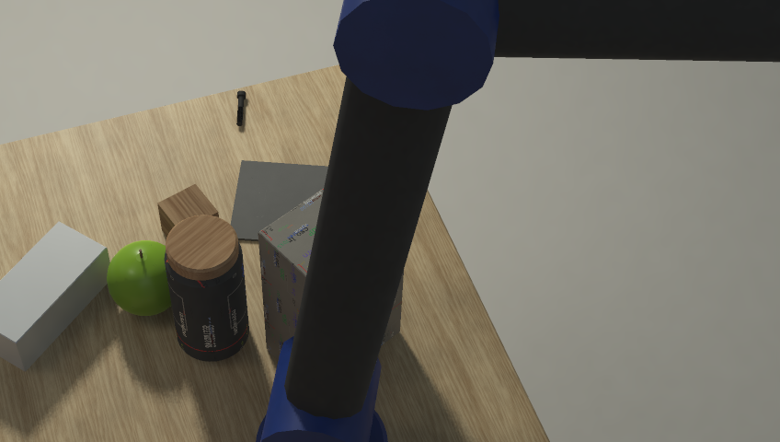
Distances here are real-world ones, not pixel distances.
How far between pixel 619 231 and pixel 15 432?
1162 mm

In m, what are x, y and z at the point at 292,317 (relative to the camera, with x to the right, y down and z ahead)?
(-0.082, 0.081, 1.173)

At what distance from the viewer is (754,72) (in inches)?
92.78

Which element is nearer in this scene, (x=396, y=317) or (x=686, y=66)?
(x=396, y=317)

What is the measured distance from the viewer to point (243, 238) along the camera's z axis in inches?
52.79

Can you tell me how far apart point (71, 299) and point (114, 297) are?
1.56 inches

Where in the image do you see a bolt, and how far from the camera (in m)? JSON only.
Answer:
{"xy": [240, 108], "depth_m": 1.440}

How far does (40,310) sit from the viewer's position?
1229 mm

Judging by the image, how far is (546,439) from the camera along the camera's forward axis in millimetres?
1217

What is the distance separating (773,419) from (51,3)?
1.379m

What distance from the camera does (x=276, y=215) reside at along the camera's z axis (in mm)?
1359

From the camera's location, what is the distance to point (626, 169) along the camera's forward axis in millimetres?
2213

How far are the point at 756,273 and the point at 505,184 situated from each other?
15.94 inches

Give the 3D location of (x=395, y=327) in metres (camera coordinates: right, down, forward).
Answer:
(0.005, 0.097, 1.270)

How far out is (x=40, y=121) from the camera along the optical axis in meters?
2.241

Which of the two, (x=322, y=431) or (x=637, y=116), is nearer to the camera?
(x=322, y=431)

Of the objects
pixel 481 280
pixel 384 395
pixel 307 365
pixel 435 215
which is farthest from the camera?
pixel 481 280

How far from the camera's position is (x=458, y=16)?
2.331 feet
